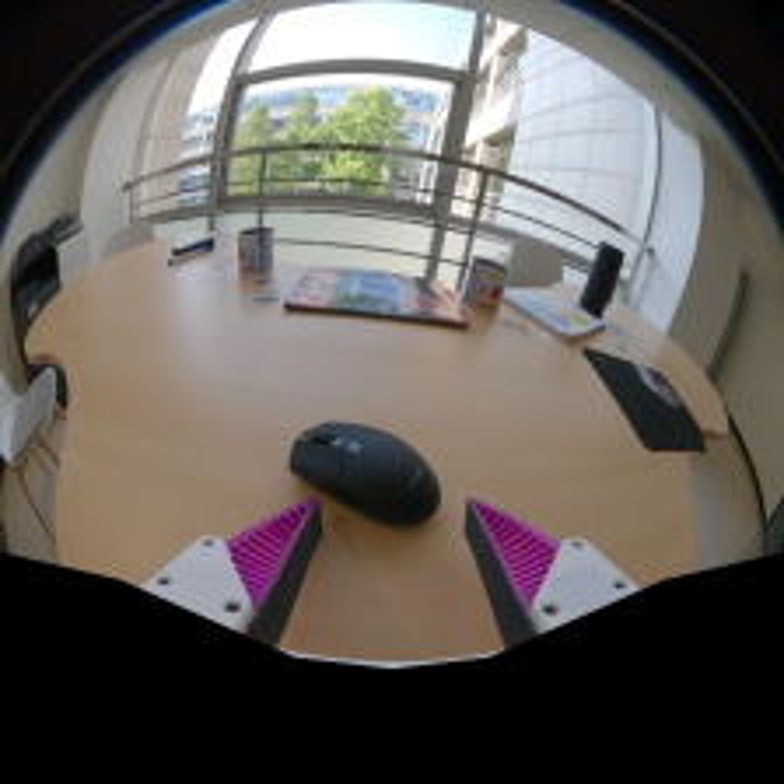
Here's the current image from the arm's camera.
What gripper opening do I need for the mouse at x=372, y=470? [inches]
I'd put it at 2.3 inches.

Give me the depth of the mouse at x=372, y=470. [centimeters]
It's 19.0 centimeters away.

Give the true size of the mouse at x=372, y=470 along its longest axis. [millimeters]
Approximately 106 millimeters.

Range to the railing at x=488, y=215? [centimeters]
I'd estimate 158.9 centimeters.

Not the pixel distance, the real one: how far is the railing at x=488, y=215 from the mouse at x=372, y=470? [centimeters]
I'd say 189.4 centimeters.

